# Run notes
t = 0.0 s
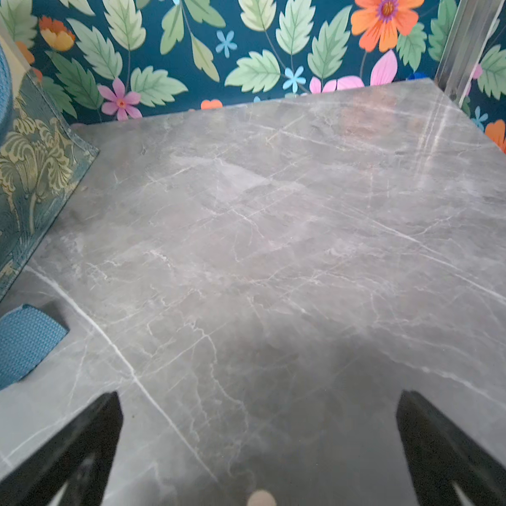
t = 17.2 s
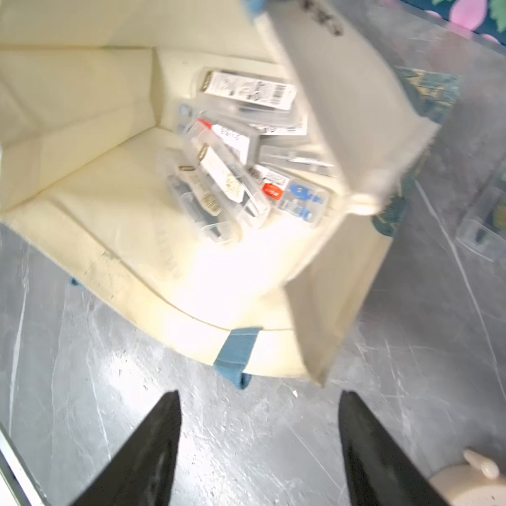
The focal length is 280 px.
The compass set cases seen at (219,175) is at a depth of 30.0 cm.
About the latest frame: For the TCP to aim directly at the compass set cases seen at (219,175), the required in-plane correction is 3.4 cm to the left and 1.8 cm up.
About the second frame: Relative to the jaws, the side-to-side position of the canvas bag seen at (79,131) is 13.9 cm to the left.
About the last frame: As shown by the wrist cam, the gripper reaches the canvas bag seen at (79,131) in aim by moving up.
